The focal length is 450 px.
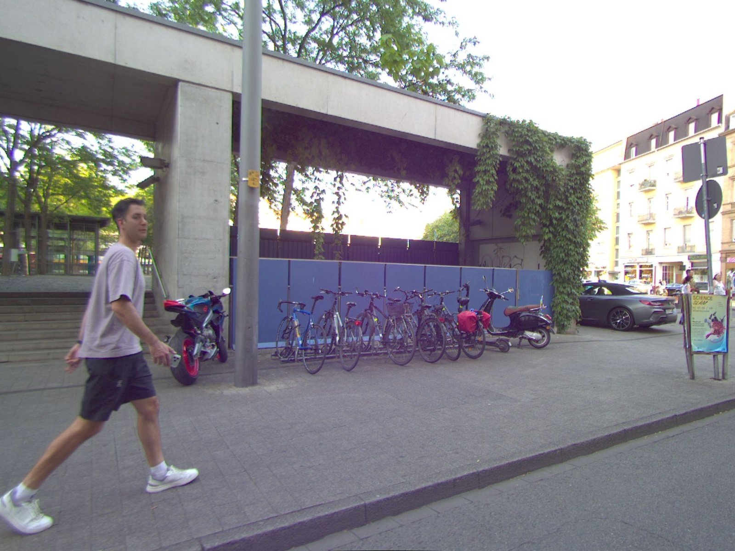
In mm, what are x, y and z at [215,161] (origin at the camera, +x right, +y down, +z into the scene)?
(-2416, -1754, 7367)

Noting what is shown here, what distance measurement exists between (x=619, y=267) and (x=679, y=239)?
10775mm

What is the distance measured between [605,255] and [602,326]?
188 ft

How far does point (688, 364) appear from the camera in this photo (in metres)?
7.57

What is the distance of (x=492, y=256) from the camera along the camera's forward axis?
1411 centimetres

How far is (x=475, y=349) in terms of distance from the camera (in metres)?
7.83

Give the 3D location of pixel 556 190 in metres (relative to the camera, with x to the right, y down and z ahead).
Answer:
(4.90, -2.12, 11.47)

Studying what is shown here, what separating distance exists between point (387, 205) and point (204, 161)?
14.5 m

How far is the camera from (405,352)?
23.1 ft

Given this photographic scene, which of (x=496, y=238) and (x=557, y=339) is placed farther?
(x=496, y=238)

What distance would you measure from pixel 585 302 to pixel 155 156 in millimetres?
12382

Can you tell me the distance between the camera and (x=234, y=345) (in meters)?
5.70

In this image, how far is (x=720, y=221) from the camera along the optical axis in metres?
44.4

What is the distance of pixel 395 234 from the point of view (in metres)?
13.7

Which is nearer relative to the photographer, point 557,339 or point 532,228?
point 557,339

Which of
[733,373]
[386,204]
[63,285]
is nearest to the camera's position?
[63,285]

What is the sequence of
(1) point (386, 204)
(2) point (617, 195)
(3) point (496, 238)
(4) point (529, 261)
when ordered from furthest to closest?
(2) point (617, 195) > (1) point (386, 204) > (3) point (496, 238) > (4) point (529, 261)

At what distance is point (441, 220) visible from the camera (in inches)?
1569

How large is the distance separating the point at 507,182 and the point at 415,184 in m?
4.04

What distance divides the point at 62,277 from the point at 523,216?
10228 mm

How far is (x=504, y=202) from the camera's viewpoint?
43.4ft

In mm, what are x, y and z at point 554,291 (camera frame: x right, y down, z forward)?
(4890, 405, 11589)

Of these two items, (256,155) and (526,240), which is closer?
(256,155)
